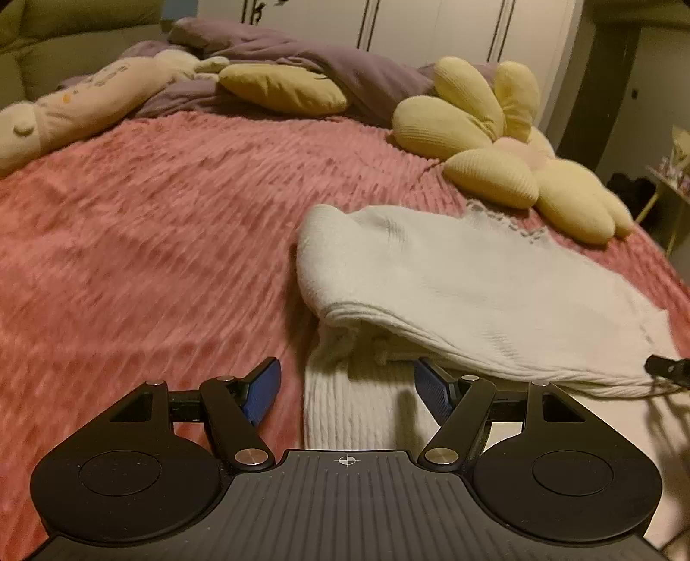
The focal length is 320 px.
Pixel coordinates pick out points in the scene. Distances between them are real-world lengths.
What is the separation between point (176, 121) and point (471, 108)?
0.579 meters

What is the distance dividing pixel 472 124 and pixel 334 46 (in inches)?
15.96

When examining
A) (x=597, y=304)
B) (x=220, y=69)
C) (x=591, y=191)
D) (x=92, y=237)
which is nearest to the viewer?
(x=92, y=237)

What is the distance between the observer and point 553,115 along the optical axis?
2.854 metres

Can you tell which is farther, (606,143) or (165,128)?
(606,143)

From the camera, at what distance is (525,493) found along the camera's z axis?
0.146 feet

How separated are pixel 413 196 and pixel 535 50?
2.029 meters

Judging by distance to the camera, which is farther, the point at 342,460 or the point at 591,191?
the point at 591,191

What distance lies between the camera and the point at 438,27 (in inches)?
57.15

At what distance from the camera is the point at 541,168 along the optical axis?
52.5 cm

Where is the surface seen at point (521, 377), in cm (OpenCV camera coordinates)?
(10.4, 5.5, 16.5)

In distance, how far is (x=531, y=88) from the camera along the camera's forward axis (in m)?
0.541

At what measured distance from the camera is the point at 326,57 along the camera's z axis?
612mm

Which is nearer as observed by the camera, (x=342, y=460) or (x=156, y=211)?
(x=342, y=460)

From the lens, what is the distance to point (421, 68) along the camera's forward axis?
0.638 meters

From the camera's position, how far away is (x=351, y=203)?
0.351 m

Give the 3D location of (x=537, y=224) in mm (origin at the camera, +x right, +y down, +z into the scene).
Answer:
(285, -91, 413)

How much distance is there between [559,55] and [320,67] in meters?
1.891

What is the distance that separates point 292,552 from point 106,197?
1.287ft

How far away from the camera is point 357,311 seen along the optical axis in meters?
0.158

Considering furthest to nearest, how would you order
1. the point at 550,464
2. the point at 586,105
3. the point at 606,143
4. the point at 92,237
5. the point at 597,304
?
1. the point at 586,105
2. the point at 606,143
3. the point at 597,304
4. the point at 92,237
5. the point at 550,464

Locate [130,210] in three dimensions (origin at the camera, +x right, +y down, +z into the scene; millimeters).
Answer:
(-223, -77, 273)

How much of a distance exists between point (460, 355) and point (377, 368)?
0.154 feet
